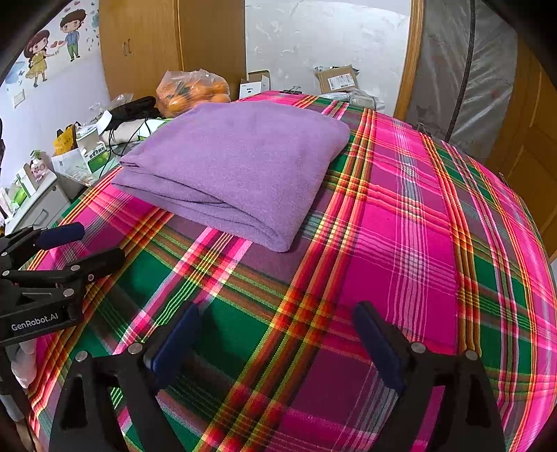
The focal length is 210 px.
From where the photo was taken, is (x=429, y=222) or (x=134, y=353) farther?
(x=429, y=222)

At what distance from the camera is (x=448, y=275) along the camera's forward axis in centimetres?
13.1

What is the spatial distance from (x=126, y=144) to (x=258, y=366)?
2.761 ft

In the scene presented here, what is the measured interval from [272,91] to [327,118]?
0.353 metres

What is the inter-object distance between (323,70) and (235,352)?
1325mm

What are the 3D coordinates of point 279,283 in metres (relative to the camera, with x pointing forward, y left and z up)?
(0.130, -0.002, -0.024)

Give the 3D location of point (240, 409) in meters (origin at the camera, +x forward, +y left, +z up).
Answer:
(0.083, 0.018, -0.085)

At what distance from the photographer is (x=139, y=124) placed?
1.794 ft

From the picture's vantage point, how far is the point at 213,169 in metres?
0.145

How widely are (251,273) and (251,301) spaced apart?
0.064 feet

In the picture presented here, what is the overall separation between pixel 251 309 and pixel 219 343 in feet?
0.089

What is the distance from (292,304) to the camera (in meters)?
0.121

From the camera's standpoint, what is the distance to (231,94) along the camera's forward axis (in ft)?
3.472

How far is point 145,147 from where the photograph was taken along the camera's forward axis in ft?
0.612

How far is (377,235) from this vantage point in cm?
15.4

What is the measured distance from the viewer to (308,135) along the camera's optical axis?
183 millimetres

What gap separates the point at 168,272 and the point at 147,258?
0.025 m

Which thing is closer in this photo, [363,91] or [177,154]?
[177,154]

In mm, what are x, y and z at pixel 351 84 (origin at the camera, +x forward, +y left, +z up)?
(795, -372, 798)

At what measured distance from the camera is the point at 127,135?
1.792ft

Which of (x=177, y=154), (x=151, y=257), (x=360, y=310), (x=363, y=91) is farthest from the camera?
(x=363, y=91)

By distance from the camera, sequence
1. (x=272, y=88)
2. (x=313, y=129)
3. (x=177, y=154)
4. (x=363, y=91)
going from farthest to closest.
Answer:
(x=272, y=88) > (x=363, y=91) > (x=313, y=129) > (x=177, y=154)

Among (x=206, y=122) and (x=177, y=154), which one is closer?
(x=177, y=154)
